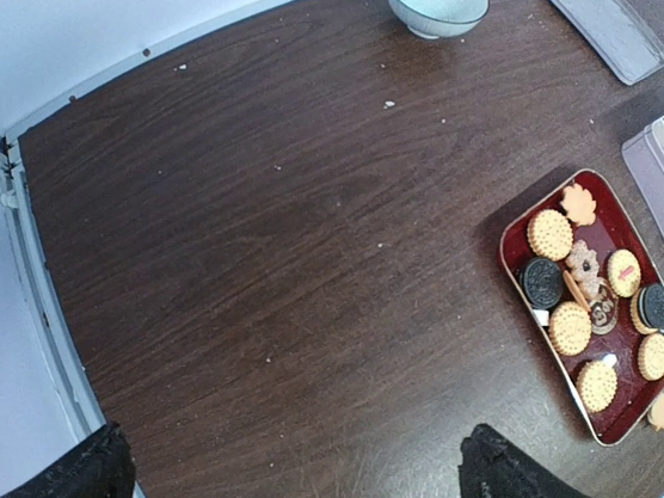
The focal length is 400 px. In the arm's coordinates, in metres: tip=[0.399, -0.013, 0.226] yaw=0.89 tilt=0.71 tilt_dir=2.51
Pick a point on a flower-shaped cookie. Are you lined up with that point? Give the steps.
Flower-shaped cookie: at (583, 259)
Spot straight below the gripper: (307, 391)
Offset right in the image ≈ 0.261 m
Offset up in the image ≈ 0.101 m
Image right, in the arm's axes = (cos(yaw), sin(yaw)) = (cos(0.89), sin(0.89)) = (0.629, 0.777)
Image up, in the arm's axes = (-sin(yaw), cos(yaw)) = (-0.777, 0.629)
Move = offset right × image right + offset up × image up = 0.261 × (0.629, 0.777) + 0.101 × (-0.777, 0.629) = (0.086, 0.266) m
Target = tip + move = (0.399, -0.013) + (0.086, 0.266) = (0.485, 0.253) m
Length of the move = √(0.086² + 0.266²) = 0.280 m
Lined up (within 0.02 m)? 0.280 ≥ 0.02, so no
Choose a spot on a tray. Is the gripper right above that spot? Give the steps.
Tray: at (612, 232)
Spot straight below the gripper: (307, 391)
Offset right in the image ≈ 0.316 m
Offset up in the image ≈ 0.131 m
Image right, in the arm's axes = (cos(yaw), sin(yaw)) = (cos(0.89), sin(0.89)) = (0.629, 0.777)
Image up, in the arm's axes = (-sin(yaw), cos(yaw)) = (-0.777, 0.629)
Move = offset right × image right + offset up × image up = 0.316 × (0.629, 0.777) + 0.131 × (-0.777, 0.629) = (0.097, 0.328) m
Target = tip + move = (0.399, -0.013) + (0.097, 0.328) = (0.496, 0.315) m
Length of the move = √(0.097² + 0.328²) = 0.342 m
Lined up (within 0.02 m)? 0.342 ≥ 0.02, so no
